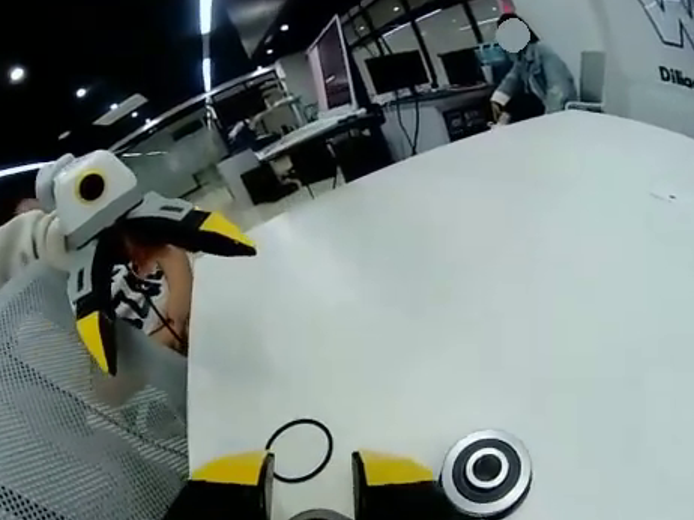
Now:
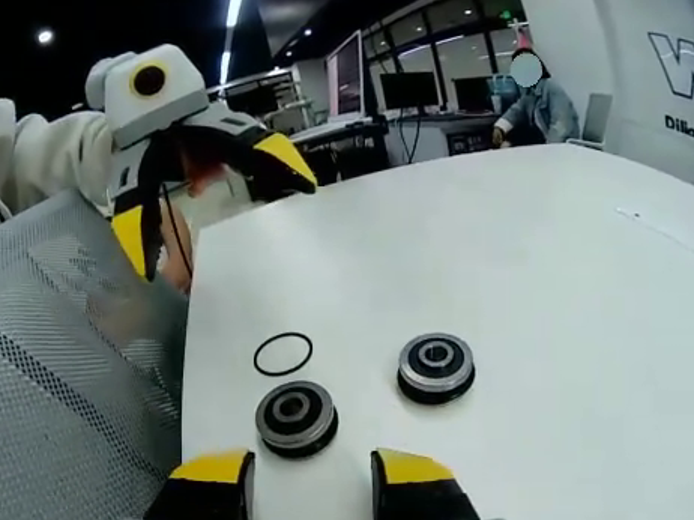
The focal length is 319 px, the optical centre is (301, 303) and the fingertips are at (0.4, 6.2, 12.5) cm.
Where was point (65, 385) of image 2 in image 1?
[62, 518]
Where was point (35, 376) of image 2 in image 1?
[29, 517]
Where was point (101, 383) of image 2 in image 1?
[100, 503]
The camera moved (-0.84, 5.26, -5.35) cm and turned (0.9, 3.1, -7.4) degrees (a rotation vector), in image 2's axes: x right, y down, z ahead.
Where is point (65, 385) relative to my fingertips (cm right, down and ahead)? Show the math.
Match in image 1: (62, 518)
Lens distortion: too large to triangulate
Depth by eye ≈ 15.3 cm
Right of the camera ≈ -14.6 cm
Down from the camera ≈ 5.1 cm
Offset = (right, down, depth) - fingertips = (-14.6, 5.1, 15.3) - (0.4, 6.2, 12.5) = (-15.0, -1.1, 2.8) cm
Is that point where the fingertips would close? no
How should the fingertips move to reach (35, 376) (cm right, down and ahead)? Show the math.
Match in image 1: (29, 517)
Lens distortion: too large to triangulate
Depth by eye ≈ 13.4 cm
Right of the camera ≈ -15.5 cm
Down from the camera ≈ 4.3 cm
Offset = (right, down, depth) - fingertips = (-15.5, 4.3, 13.4) - (0.4, 6.2, 12.5) = (-15.9, -1.9, 0.9) cm
Is that point where the fingertips would close? no
